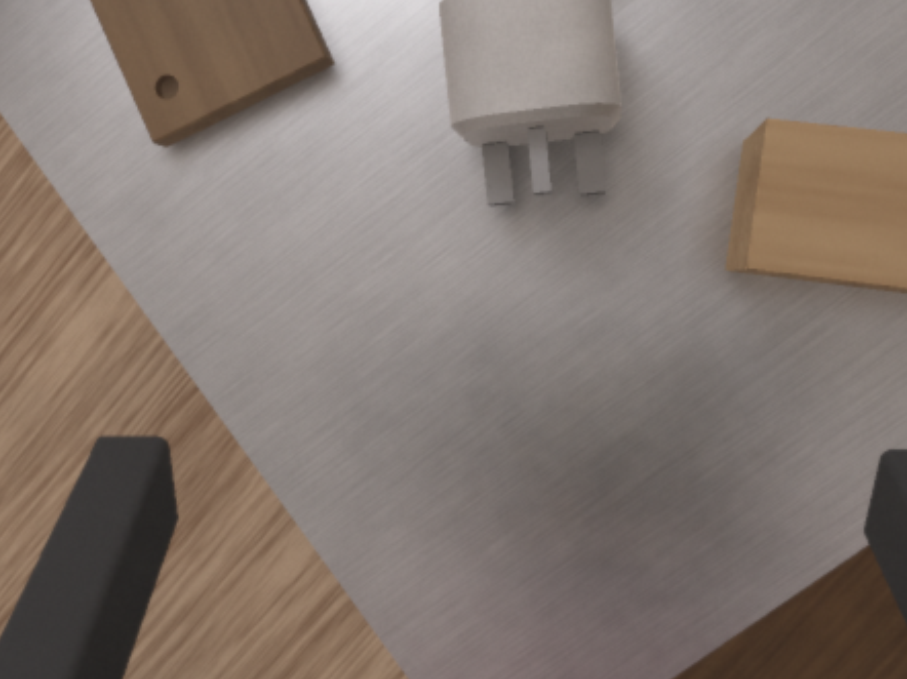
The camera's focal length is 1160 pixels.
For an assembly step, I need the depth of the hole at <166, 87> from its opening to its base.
~4mm

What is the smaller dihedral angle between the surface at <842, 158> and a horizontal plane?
~0°

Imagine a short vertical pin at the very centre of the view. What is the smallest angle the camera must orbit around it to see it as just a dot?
~8°

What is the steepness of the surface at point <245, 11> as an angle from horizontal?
~0°

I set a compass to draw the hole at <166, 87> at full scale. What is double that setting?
~6mm

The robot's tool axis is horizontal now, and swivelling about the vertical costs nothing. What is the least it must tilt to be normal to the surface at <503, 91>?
~88°

